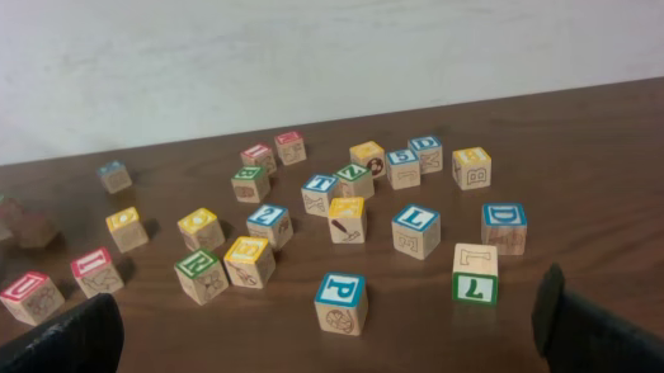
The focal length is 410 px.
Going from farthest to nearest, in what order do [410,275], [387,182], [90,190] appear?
[90,190], [387,182], [410,275]

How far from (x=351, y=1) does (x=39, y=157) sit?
557 millimetres

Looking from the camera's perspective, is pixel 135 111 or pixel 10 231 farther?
pixel 135 111

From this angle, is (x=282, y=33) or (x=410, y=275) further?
(x=282, y=33)

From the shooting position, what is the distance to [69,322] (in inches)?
2.99

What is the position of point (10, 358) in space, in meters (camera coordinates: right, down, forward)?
(-0.051, 0.028, 0.065)

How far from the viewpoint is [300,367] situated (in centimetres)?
27.8

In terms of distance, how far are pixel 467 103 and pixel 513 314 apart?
382mm

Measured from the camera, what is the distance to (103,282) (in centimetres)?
35.6

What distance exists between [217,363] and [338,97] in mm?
417

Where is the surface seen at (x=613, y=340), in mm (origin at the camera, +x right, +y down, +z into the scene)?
(49, 27, 72)

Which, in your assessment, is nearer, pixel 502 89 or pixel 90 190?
pixel 90 190

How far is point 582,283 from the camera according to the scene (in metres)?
0.302

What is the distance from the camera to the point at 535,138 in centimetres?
48.8

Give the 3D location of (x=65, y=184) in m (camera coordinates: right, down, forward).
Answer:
(-0.377, -0.003, 0.572)

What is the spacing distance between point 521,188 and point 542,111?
0.192m

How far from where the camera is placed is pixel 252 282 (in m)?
0.342

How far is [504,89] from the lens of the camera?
0.596 meters

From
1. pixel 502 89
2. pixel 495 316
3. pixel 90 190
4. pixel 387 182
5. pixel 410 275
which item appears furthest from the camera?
pixel 502 89

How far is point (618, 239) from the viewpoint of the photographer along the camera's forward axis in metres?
0.335

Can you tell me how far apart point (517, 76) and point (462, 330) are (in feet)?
1.416

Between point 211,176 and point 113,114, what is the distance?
0.747 feet

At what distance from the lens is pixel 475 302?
11.85 inches
